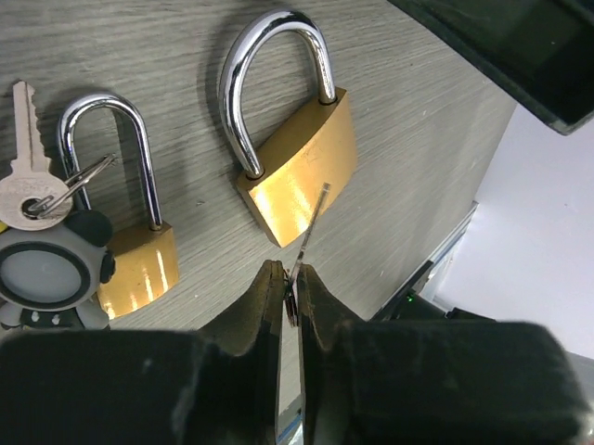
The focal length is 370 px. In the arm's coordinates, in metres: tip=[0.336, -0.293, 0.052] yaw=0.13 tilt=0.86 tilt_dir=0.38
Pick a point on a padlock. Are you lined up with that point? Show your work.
Padlock: at (310, 152)
Spot straight below the gripper: (228, 229)
Offset right in the picture: about 0.035 m
Offset up in the picture: about 0.033 m
Picture right, in the arm's axes = (cos(yaw), sin(yaw)) = (cos(0.13), sin(0.13)) = (0.992, 0.130)
Picture up, in the arm's axes = (-sin(yaw), cos(yaw)) = (-0.130, 0.992)
Move = offset right * picture right + offset up * picture up = 0.035 * (0.992, 0.130) + 0.033 * (-0.130, 0.992) = (0.030, 0.037) m
New position = tip + move = (0.336, -0.293) + (0.030, 0.037) = (0.366, -0.256) m
Length of the move = sqrt(0.030^2 + 0.037^2) = 0.048 m
Lined up (within 0.02 m)? 0.048 >= 0.02, so no
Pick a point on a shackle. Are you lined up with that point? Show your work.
Shackle: at (279, 20)
Spot straight below the gripper: (228, 229)
Offset right in the picture: about 0.022 m
Offset up in the picture: about 0.085 m
Picture right, in the arm's axes = (cos(yaw), sin(yaw)) = (cos(0.13), sin(0.13)) = (0.992, 0.130)
Picture up, in the arm's axes = (-sin(yaw), cos(yaw)) = (-0.130, 0.992)
Move = offset right * picture right + offset up * picture up = 0.022 * (0.992, 0.130) + 0.085 * (-0.130, 0.992) = (0.011, 0.087) m
New position = tip + move = (0.336, -0.293) + (0.011, 0.087) = (0.347, -0.206) m
Length of the move = sqrt(0.011^2 + 0.087^2) = 0.088 m
Lined up (within 0.02 m)? 0.088 >= 0.02, so no
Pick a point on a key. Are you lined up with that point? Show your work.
Key: at (30, 183)
Spot straight below the gripper: (228, 229)
Offset right in the picture: about -0.064 m
Offset up in the picture: about 0.063 m
Picture right, in the arm's axes = (cos(yaw), sin(yaw)) = (cos(0.13), sin(0.13)) = (0.992, 0.130)
Picture up, in the arm's axes = (-sin(yaw), cos(yaw)) = (-0.130, 0.992)
Move = offset right * picture right + offset up * picture up = -0.064 * (0.992, 0.130) + 0.063 * (-0.130, 0.992) = (-0.072, 0.054) m
New position = tip + move = (0.336, -0.293) + (-0.072, 0.054) = (0.264, -0.239) m
Length of the move = sqrt((-0.072)^2 + 0.054^2) = 0.090 m
Lined up (within 0.02 m)? 0.090 >= 0.02, so no
